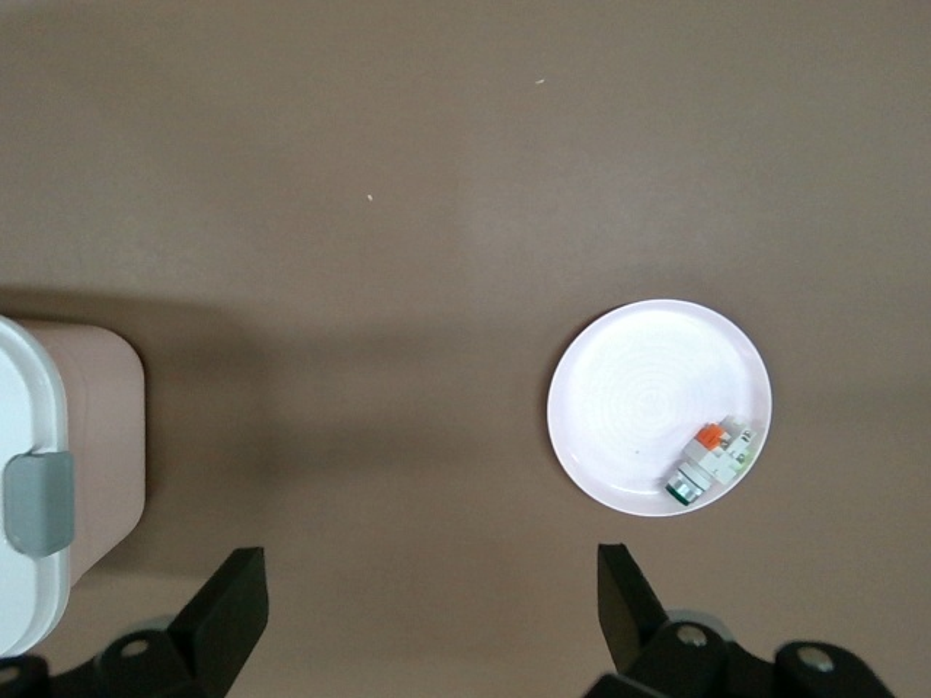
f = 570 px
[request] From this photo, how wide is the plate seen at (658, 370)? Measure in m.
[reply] 0.185 meters wide.
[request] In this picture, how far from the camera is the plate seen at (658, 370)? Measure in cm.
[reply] Depth: 47.9 centimeters.
